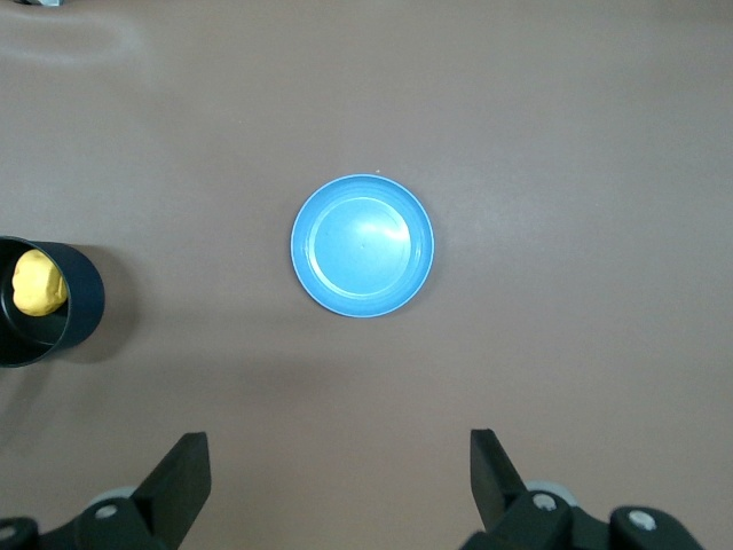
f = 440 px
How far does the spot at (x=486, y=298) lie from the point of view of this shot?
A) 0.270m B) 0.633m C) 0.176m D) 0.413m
B
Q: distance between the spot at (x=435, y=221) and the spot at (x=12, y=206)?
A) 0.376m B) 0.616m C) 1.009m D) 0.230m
B
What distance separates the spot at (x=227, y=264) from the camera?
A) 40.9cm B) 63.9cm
B
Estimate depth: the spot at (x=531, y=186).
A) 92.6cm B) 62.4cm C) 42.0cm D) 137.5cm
B
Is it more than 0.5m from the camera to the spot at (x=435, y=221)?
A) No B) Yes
B
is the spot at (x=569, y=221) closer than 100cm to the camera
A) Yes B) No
A
